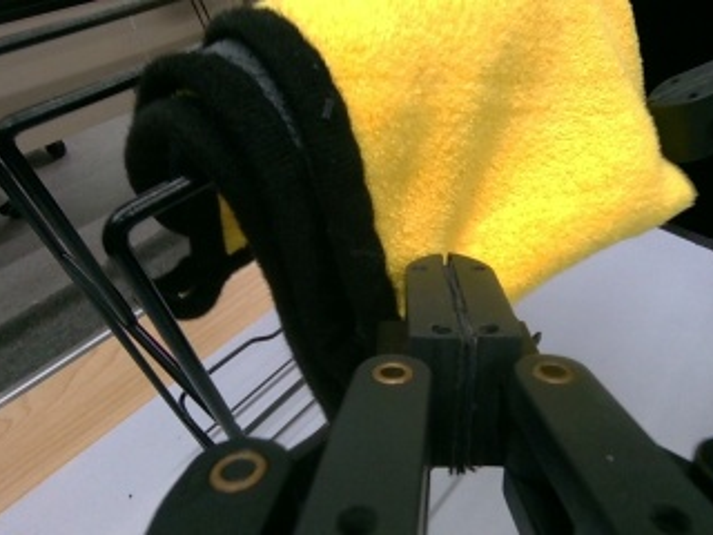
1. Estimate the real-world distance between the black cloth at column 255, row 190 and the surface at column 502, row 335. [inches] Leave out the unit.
2.3
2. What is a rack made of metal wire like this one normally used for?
Holding or drying things
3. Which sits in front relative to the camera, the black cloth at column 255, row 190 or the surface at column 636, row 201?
black cloth at column 255, row 190
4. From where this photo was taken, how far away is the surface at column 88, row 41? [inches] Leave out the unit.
45.5
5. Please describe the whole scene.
A dark gripper with brass-coloured rings at its joints reaches in from the bottom, its fingers close to a fluffy yellow cloth. To the left, a folded black fabric item hangs over a black wire rack. The rack stands on a white surface with a light wood edge, and a grey floor is visible beyond it.
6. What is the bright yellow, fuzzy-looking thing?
A yellow cloth
